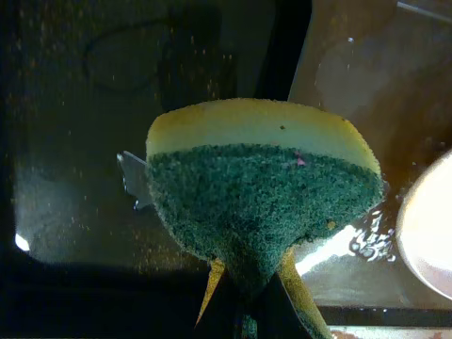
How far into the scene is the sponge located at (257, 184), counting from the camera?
About 74 millimetres.
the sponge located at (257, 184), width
It's about 55 millimetres across.
